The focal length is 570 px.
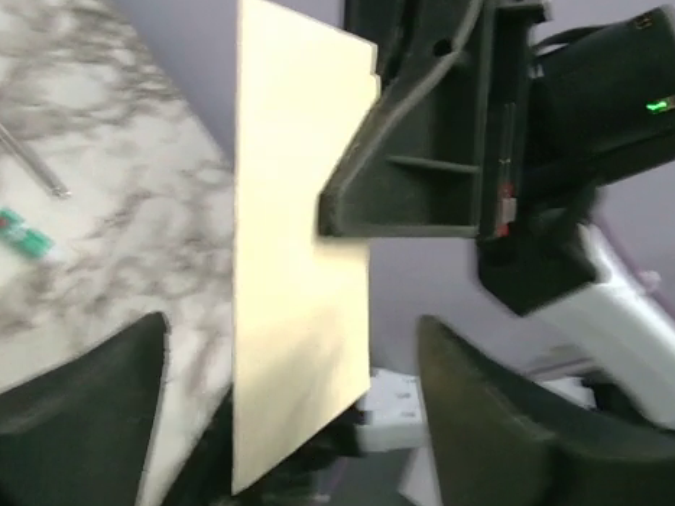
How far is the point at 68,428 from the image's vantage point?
8.5 cm

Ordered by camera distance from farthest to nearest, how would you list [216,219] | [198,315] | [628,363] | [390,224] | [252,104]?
[216,219] > [198,315] > [628,363] > [390,224] > [252,104]

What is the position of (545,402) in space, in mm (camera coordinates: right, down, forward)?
(32, 23, 89)

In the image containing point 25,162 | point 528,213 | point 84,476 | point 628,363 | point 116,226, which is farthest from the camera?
point 116,226

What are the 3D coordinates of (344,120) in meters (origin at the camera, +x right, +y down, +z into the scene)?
(0.002, -0.037, 0.161)

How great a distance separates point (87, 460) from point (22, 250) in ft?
1.424

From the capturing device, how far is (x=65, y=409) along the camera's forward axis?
8.5 centimetres

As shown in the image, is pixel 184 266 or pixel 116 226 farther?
pixel 184 266

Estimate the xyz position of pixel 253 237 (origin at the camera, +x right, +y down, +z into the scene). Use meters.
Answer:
(-0.019, -0.003, 0.127)

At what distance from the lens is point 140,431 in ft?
0.396

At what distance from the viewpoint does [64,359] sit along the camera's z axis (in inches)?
18.14

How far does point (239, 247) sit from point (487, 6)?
5.62 inches

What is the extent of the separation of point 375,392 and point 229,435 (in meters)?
0.165

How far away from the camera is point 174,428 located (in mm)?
526

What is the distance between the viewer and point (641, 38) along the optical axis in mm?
244

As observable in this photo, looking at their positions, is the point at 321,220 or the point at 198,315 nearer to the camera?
the point at 321,220

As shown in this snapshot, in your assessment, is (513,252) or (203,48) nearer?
(513,252)

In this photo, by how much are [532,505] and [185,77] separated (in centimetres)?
73.8

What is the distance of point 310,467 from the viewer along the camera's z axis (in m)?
0.536

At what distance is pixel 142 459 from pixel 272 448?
3.1 cm

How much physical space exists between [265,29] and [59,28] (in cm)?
56.5

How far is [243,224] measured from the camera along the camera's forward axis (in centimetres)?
12.4

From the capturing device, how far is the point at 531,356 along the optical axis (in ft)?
2.690
